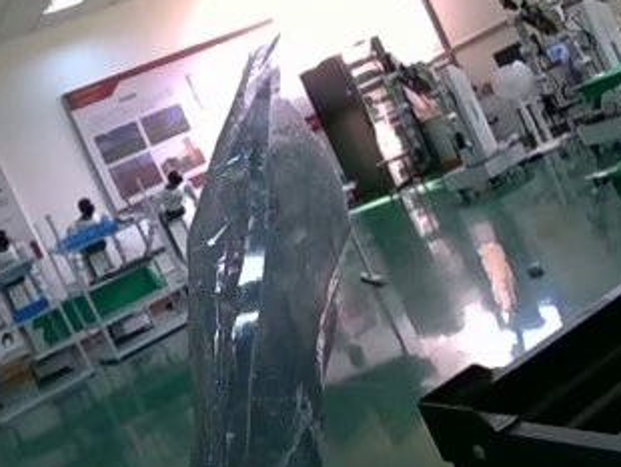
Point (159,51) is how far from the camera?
8854 mm
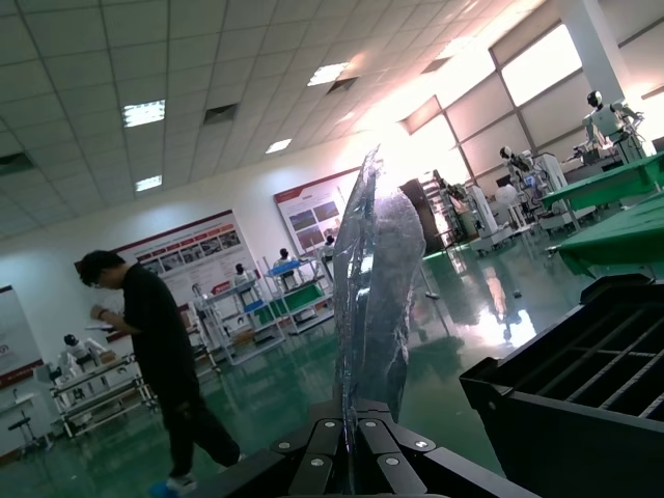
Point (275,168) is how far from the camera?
8694 mm
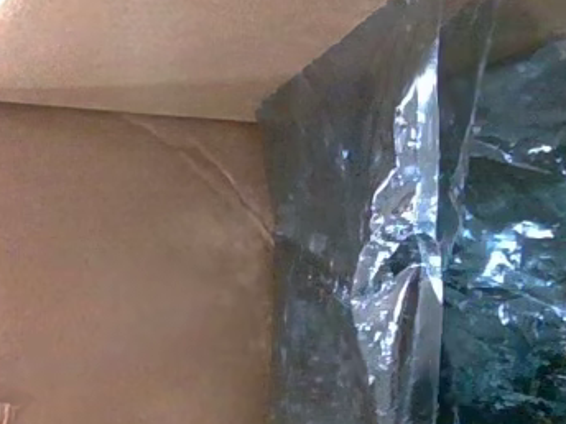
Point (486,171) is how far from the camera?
210 mm
